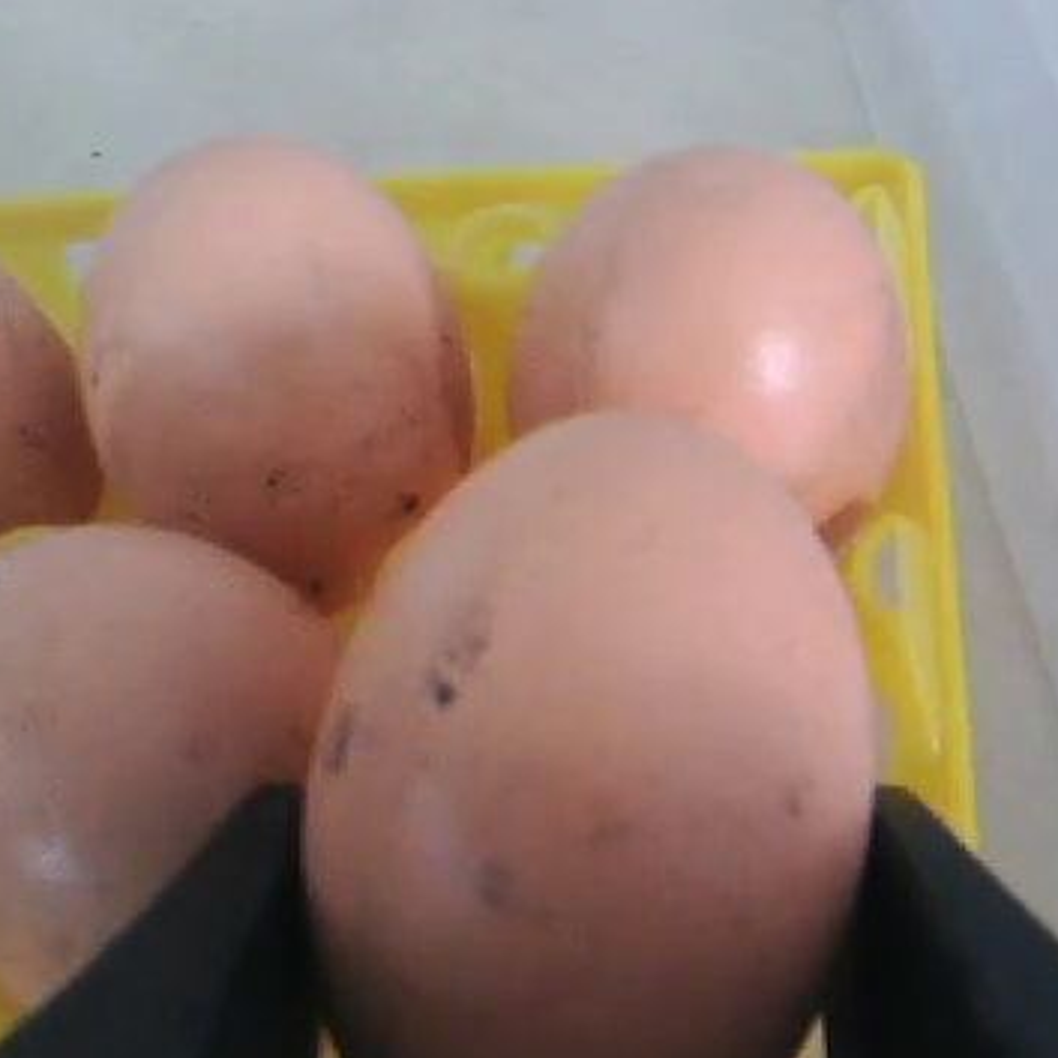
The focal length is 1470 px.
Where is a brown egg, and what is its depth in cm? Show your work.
Pixel: (588, 795)
Opposite edges: (323, 740), (851, 887)
Size in pixels = √((851 − 323)² + (887 − 740)²) = 548 px
True size ≈ 3.6 cm
Distance = focal length × true size / size in pixels = 1470 × 3.6 / 548 = 9.7 cm
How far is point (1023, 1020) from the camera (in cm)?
8.5
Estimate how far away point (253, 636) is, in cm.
12.6
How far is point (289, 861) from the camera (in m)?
0.105
